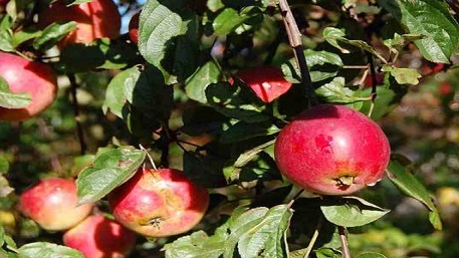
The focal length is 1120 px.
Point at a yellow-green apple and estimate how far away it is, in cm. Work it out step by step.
Position in the image: (53, 204)
Opposite edges: (20, 197), (90, 211)
Size in the image = √((90 − 20)² + (211 − 197)²) = 71 px
Physical size ≈ 6.2 cm
Depth = focal length × physical size / size in the image = 1120 × 6.2 / 71 = 97.8 cm
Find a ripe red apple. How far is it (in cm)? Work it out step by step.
Position in the image: (332, 151)
Opposite edges: (275, 148), (390, 153)
Size in the image = √((390 − 275)² + (153 − 148)²) = 115 px
Physical size ≈ 7.1 cm
Depth = focal length × physical size / size in the image = 1120 × 7.1 / 115 = 69.1 cm
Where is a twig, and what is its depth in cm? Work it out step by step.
Position in the image: (77, 114)
Opposite edges: (71, 73), (83, 154)
Size in the image = √((83 − 71)² + (154 − 73)²) = 82 px
Physical size ≈ 7.0 cm
Depth = focal length × physical size / size in the image = 1120 × 7.0 / 82 = 95.6 cm
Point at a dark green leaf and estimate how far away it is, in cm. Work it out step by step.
Position in the image: (107, 173)
Opposite edges: (77, 195), (140, 150)
Size in the image = √((140 − 77)² + (195 − 150)²) = 77 px
Physical size ≈ 5.2 cm
Depth = focal length × physical size / size in the image = 1120 × 5.2 / 77 = 75.6 cm
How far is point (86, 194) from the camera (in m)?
0.76
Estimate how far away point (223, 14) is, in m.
0.79
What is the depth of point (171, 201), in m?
0.82
